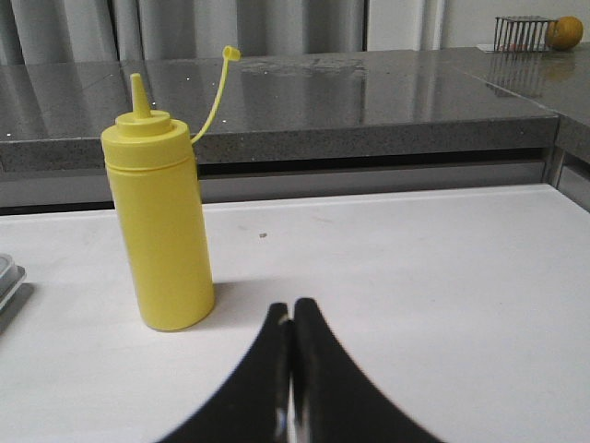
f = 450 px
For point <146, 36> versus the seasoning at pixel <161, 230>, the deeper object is point <146, 36>.
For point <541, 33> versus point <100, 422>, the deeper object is point <541, 33>.
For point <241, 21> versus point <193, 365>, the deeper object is point <241, 21>.
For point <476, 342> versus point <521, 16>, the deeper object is point <521, 16>.
